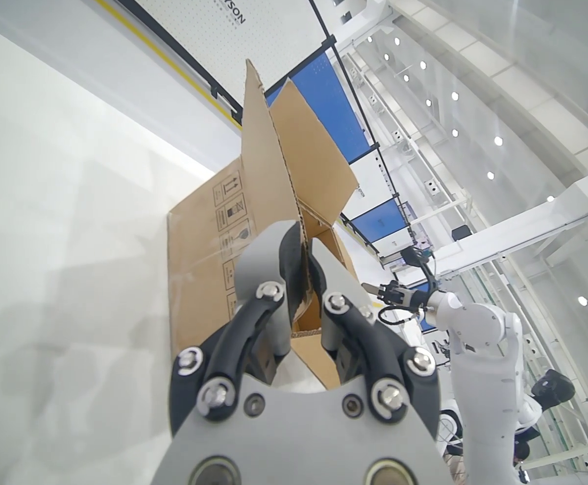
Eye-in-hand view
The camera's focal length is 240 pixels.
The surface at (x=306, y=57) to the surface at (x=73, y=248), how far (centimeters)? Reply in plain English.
The estimated distance from the surface at (x=73, y=248) to the surface at (x=306, y=57) is 245 centimeters.

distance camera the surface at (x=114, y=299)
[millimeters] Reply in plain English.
The z-distance from the camera to the surface at (x=114, y=299) is 266 millimeters.

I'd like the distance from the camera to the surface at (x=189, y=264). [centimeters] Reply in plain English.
The range from the camera to the surface at (x=189, y=264) is 31 centimeters.

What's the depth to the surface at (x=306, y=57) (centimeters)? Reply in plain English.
The surface at (x=306, y=57) appears at a camera distance of 202 centimeters.

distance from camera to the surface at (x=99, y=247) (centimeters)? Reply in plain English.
Measured from the camera, the surface at (x=99, y=247) is 27 centimeters away.

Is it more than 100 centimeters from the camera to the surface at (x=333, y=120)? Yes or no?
yes

